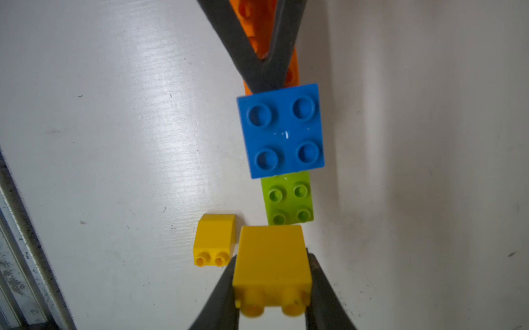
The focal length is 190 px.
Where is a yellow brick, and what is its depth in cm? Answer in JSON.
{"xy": [272, 256], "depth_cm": 8.3}
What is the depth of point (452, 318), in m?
0.232
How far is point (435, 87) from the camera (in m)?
0.171
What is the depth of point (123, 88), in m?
0.159
